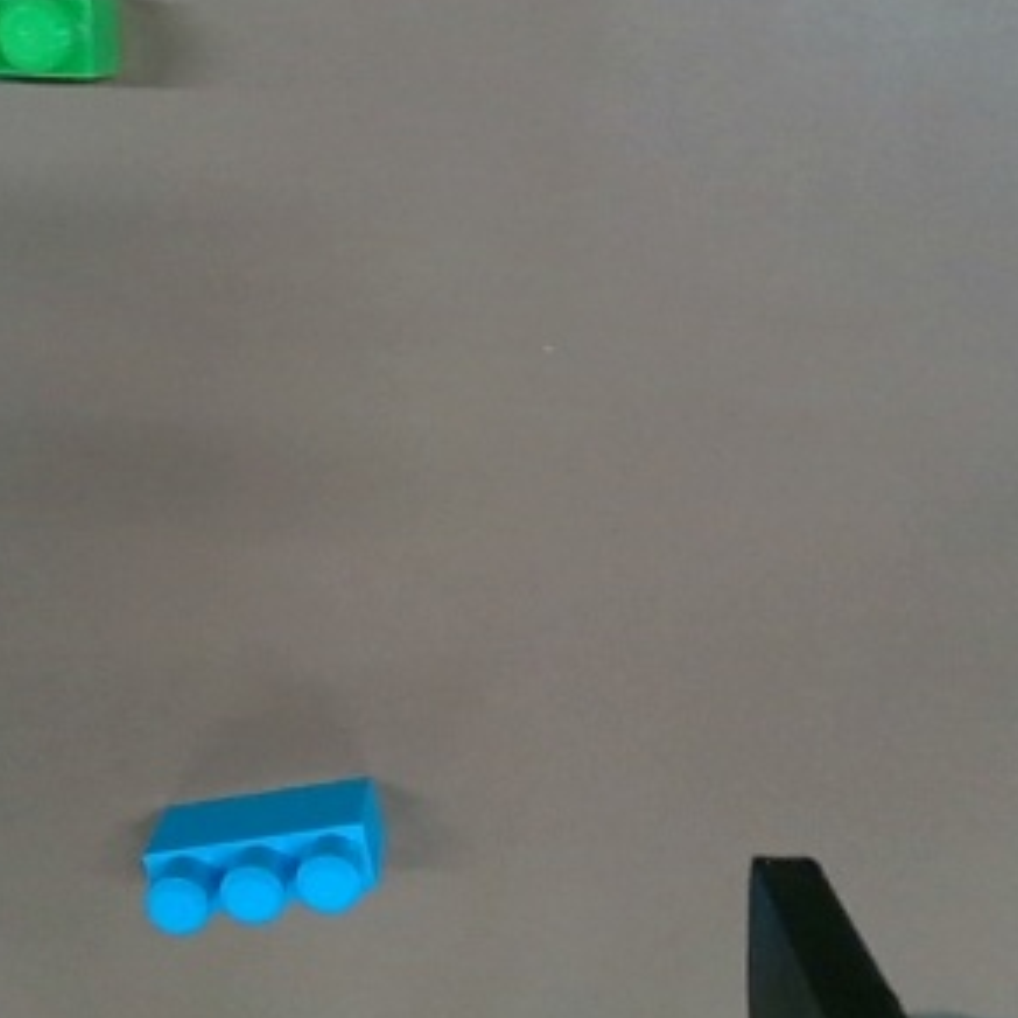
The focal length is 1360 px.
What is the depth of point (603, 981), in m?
0.614
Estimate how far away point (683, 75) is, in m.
0.514
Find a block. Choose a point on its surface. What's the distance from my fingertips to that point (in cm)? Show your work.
Where the fingertips would meet: pixel (356, 888), depth ≈ 16.4 cm
Block: pixel (232, 858), depth ≈ 55.8 cm
Forward = object depth − fingertip depth = 55.8 − 16.4 = 39.4 cm
Right of the fingertips ≈ -7.6 cm
Down from the fingertips ≈ 13.7 cm
Straight-line distance = √(forward² + right² + down²) = √(39.4² + (-7.6)² + 13.7²) = 42.4 cm
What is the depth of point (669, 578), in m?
0.565
